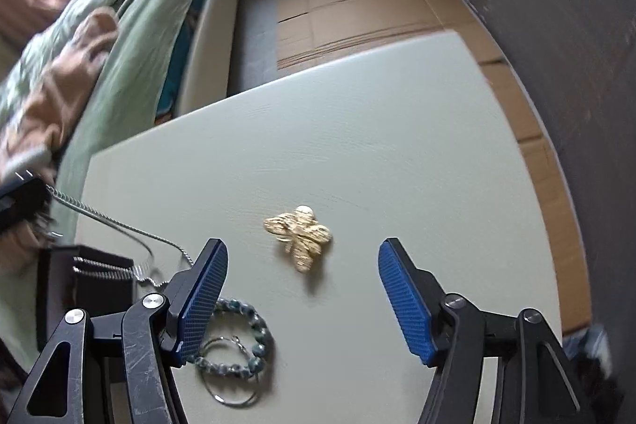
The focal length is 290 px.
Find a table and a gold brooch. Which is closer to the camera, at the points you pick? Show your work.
Table: pixel (344, 129), depth ≈ 19.4 cm
Gold brooch: pixel (298, 238), depth ≈ 17.3 cm
Compare the depths: 17.3 < 19.4
Closer to the camera: gold brooch
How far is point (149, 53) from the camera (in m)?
0.48
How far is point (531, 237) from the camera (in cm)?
11.9
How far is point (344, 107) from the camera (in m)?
0.20
